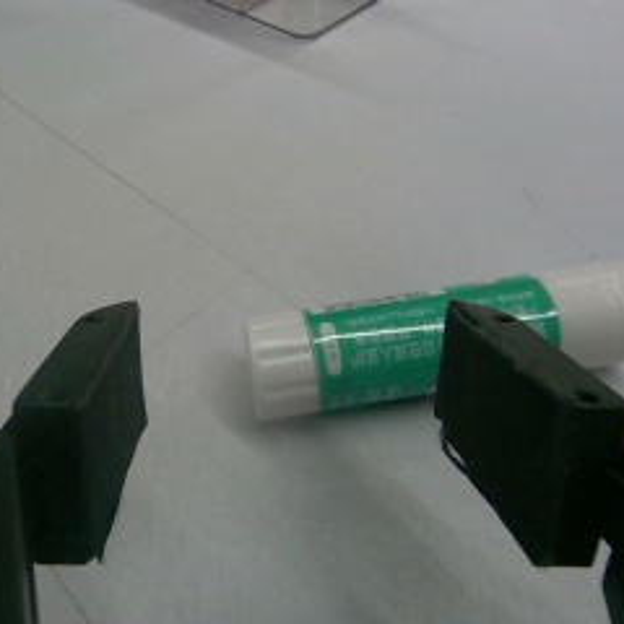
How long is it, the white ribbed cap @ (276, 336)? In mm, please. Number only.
24
